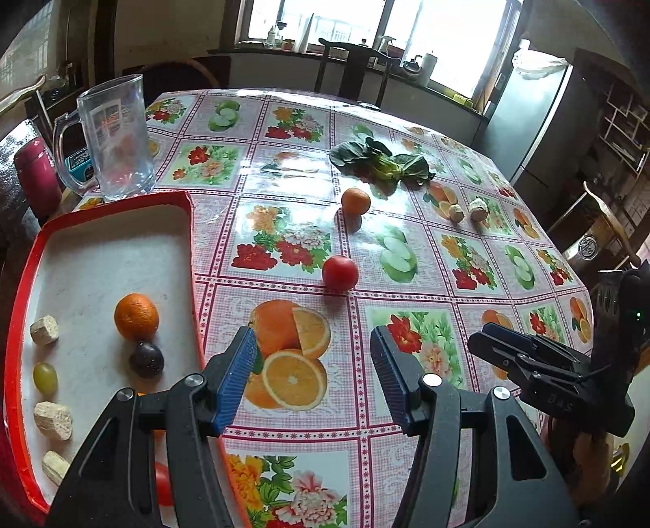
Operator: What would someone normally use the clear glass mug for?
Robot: Holding drinks.
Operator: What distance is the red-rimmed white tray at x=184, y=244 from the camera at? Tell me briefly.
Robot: 8.6 inches.
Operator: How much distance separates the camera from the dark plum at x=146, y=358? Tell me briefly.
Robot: Roughly 5.3 inches from the viewpoint.
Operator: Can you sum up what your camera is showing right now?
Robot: My black gripper jaws with blue tips are over a table with a fruit-and-flower patterned tablecloth, where there is a red-rimmed white tray holding small produce items, a clear glass mug, leafy greens and a few loose round fruits.
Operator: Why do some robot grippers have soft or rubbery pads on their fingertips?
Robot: The pads add grip and help keep delicate objects from slipping or being damaged.
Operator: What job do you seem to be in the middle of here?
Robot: I seem to be sorting or moving fruits and vegetables between the table and the tray.
